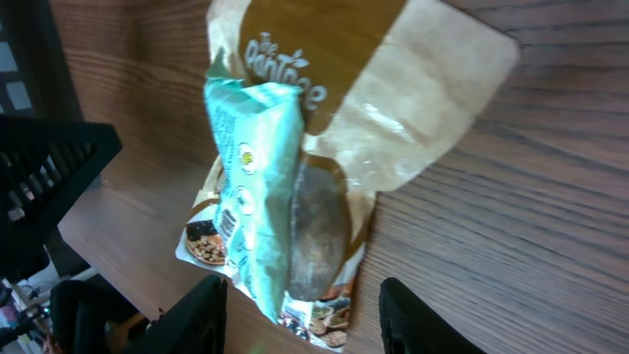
How far ahead of the fingertips is the mint-green packet, measured along the gripper's pointing direction? around 42 mm
Is the mint-green packet within 20 mm of the gripper's line of approach? no
